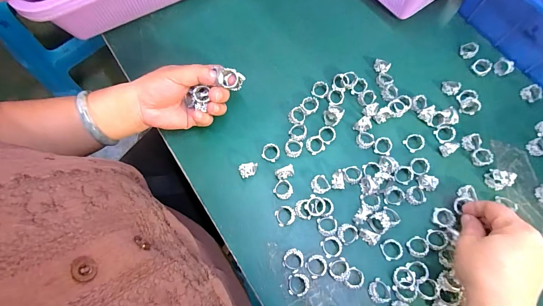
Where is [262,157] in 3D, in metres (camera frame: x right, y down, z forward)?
(-0.012, 0.006, 0.353)

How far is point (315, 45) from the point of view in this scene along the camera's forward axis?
1.366ft

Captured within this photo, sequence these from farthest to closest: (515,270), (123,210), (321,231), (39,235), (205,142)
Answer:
1. (205,142)
2. (321,231)
3. (515,270)
4. (123,210)
5. (39,235)

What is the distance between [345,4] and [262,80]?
7.18 inches

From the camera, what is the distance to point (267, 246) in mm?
319

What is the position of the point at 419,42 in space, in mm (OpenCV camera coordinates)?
(219, -163, 421)

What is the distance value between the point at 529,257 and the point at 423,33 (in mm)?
329

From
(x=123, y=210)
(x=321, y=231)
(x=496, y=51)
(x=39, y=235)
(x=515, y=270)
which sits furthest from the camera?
(x=496, y=51)

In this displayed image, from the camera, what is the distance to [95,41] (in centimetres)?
103.8

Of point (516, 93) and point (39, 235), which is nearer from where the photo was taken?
point (39, 235)

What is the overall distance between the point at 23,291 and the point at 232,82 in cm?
26.0

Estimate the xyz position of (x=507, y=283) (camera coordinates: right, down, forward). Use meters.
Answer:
(0.186, 0.103, 0.225)

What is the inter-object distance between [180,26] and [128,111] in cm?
16.9

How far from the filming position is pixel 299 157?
1.165 feet

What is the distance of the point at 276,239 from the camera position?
32.3 centimetres

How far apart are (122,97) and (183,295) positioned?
9.10 inches

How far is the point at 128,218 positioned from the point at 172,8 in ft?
1.154

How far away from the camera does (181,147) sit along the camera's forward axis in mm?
359

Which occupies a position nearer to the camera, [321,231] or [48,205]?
[48,205]

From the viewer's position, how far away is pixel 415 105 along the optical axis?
0.376 m

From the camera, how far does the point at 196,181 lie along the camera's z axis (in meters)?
0.344

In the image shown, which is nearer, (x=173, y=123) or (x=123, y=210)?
(x=123, y=210)

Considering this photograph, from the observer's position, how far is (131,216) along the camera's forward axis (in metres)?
0.205
